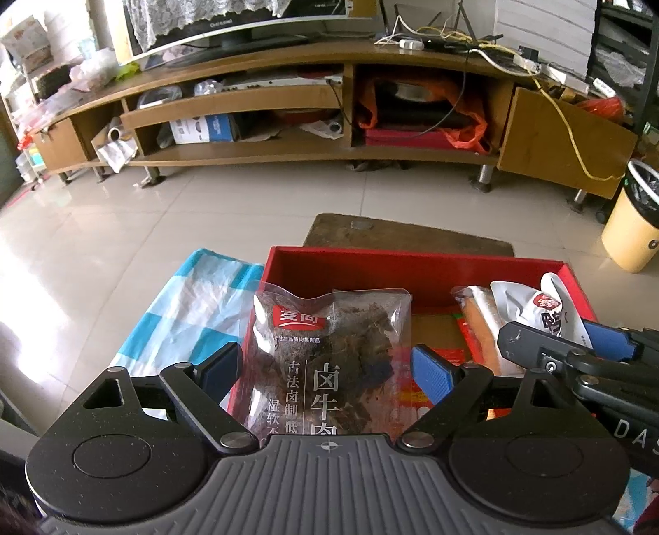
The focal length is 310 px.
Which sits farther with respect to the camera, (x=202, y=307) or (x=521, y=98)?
(x=521, y=98)

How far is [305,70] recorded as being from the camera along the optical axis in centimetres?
62.9

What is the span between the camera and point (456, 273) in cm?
25.6

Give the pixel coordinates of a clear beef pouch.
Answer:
(330, 354)

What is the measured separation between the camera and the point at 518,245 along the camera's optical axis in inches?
26.93

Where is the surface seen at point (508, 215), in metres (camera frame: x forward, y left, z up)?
(0.753, -0.507, 0.176)

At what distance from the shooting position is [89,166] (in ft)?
3.073

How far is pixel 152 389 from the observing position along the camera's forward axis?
8.2 cm

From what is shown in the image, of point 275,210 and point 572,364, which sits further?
point 275,210

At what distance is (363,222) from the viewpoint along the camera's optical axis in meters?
0.401

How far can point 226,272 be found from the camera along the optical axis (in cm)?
33.3

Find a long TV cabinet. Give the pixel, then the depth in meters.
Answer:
(314, 94), 0.610 meters

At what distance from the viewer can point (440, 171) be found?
885 mm

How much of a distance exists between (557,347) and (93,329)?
848 mm

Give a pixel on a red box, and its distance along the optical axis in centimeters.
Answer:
[371, 263], 25.6 centimeters

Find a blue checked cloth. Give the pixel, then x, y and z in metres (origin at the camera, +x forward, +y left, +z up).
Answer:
(185, 312), at (0.290, 0.146, -0.035)

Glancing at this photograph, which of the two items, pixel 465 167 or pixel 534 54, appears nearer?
pixel 534 54

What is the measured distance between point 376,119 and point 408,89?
13.5 centimetres

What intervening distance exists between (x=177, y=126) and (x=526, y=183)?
1174 millimetres

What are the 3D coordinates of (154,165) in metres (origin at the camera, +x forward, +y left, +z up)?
(0.852, 0.577, 0.373)

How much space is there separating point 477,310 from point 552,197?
89.7cm
